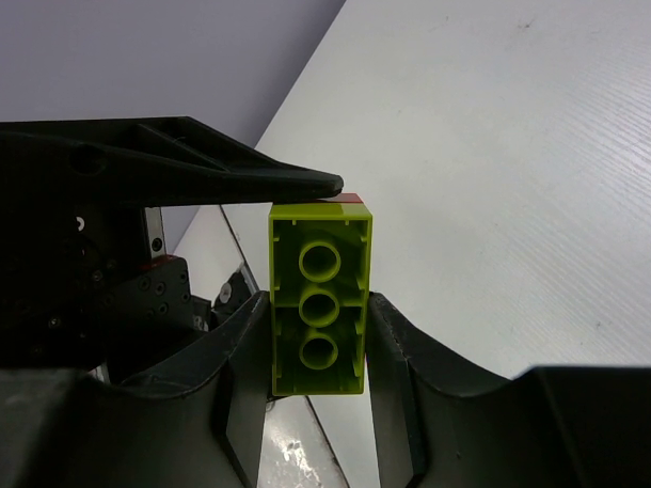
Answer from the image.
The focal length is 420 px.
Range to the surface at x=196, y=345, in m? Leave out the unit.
0.094

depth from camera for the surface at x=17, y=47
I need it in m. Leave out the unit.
0.497

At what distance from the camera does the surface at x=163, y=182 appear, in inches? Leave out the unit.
5.0

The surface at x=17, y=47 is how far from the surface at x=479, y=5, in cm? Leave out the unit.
53.3

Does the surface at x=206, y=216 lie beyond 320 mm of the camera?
yes

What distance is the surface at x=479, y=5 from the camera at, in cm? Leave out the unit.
41.5

